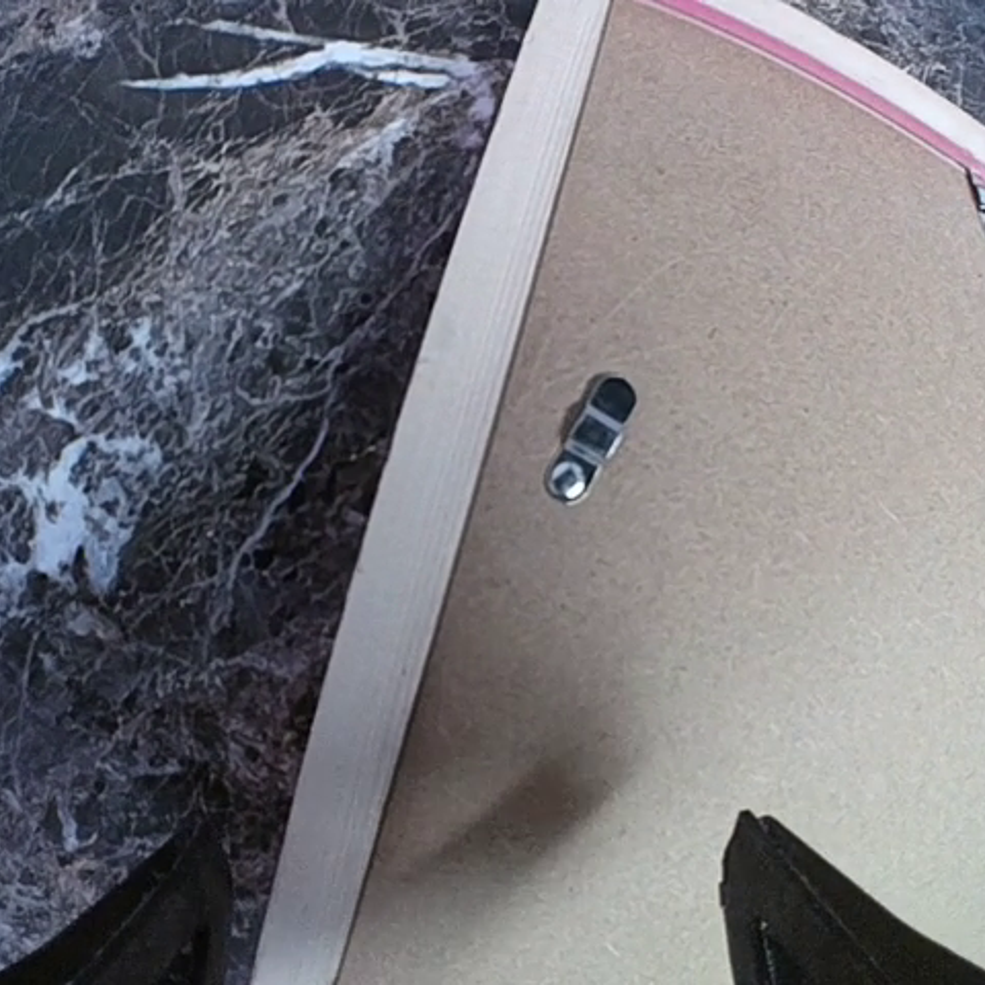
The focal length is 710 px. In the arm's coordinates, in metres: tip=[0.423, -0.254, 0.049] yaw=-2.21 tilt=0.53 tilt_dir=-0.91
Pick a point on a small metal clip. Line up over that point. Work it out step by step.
Small metal clip: pixel (592, 442)
Going straight down, the gripper lands at: (457, 812)
Error right in the image ≈ 0.024 m
Error up in the image ≈ 0.064 m
Image right, in the arm's axes = (cos(yaw), sin(yaw)) = (cos(-2.21), sin(-2.21)) = (-0.597, -0.803)
Image up, in the arm's axes = (-sin(yaw), cos(yaw)) = (0.803, -0.597)
Move = error right × image right + error up × image up = 0.024 × (-0.597, -0.803) + 0.064 × (0.803, -0.597) = (0.037, -0.057) m
Target = tip + move = (0.423, -0.254) + (0.037, -0.057) = (0.460, -0.311) m
Distance to move = √(0.037² + (-0.057)²) = 0.068 m
Lined up before moving (within 0.02 m)? 0.068 ≥ 0.02, so no
